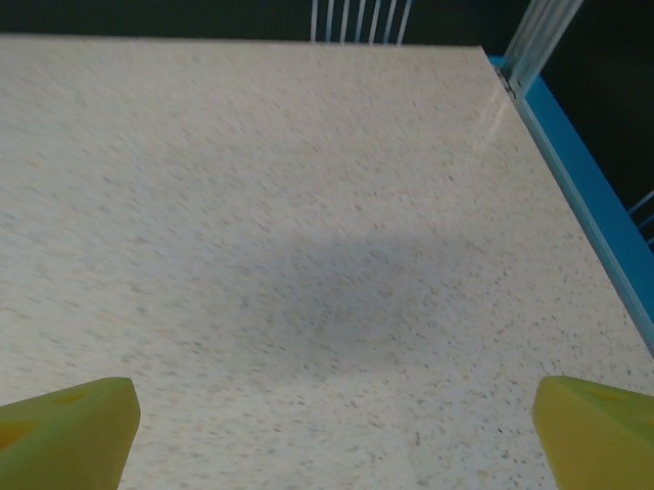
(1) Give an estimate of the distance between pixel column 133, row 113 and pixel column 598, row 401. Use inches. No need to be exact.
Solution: Approximately 17 inches.
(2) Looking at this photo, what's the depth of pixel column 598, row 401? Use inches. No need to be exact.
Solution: Approximately 3 inches.
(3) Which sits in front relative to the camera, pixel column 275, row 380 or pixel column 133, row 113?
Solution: Pixel column 275, row 380.
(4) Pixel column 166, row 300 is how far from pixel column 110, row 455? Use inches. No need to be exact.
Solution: Approximately 9 inches.
